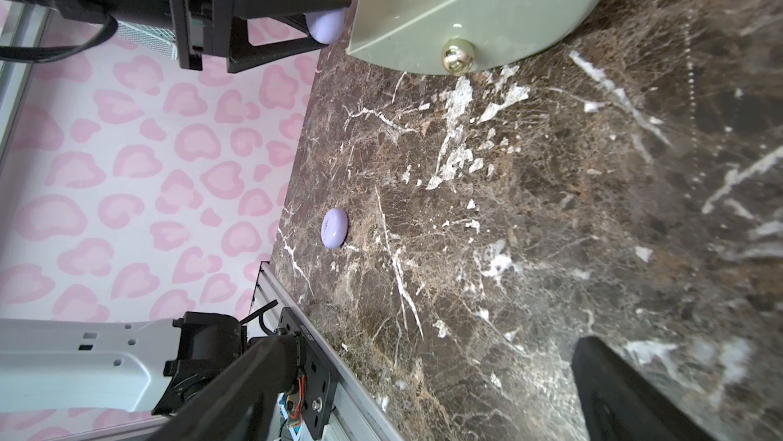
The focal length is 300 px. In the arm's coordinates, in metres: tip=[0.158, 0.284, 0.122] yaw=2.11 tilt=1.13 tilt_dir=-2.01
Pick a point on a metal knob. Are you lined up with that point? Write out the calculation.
Metal knob: pixel (458, 51)
Where the gripper would land, going straight down: (586, 342)
Gap right in the picture ≈ -0.024 m
Gap up in the picture ≈ 0.163 m
Picture right, in the arm's axes = (cos(yaw), sin(yaw)) = (cos(2.11), sin(2.11)) = (-0.513, 0.858)
Picture up, in the arm's axes = (-sin(yaw), cos(yaw)) = (-0.858, -0.513)
Move = gap right × picture right + gap up × picture up = -0.024 × (-0.513, 0.858) + 0.163 × (-0.858, -0.513) = (-0.128, -0.104) m
New position = tip + move = (0.158, 0.284) + (-0.128, -0.104) = (0.030, 0.180) m
Length of the move = √((-0.128)² + (-0.104)²) = 0.165 m
Lined up (within 0.02 m)? 0.165 ≥ 0.02, so no
